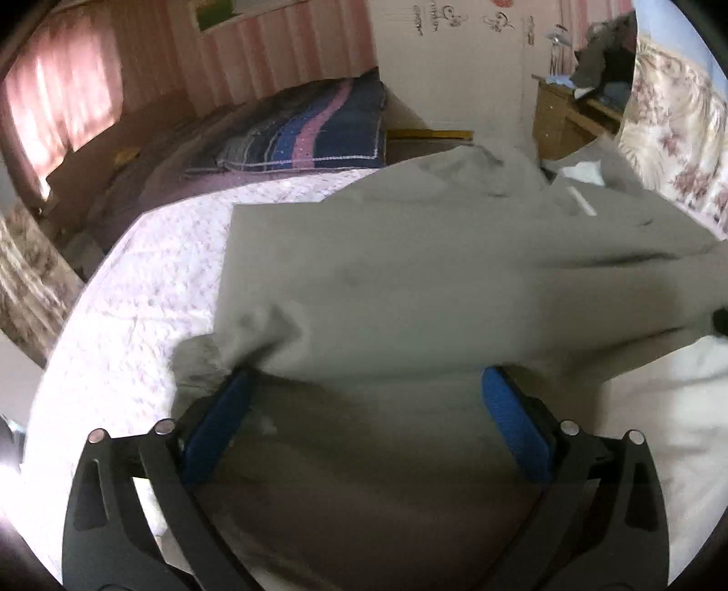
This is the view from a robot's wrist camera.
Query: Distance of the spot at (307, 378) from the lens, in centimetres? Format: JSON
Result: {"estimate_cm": 11.8}
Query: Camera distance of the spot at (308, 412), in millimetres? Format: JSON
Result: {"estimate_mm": 118}
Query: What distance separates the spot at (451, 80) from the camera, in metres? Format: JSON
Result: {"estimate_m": 1.746}
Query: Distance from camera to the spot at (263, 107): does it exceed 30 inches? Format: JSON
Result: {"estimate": true}
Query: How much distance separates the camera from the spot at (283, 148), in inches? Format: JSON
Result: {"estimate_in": 38.3}
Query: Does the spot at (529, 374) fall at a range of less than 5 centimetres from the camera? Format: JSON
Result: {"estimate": false}
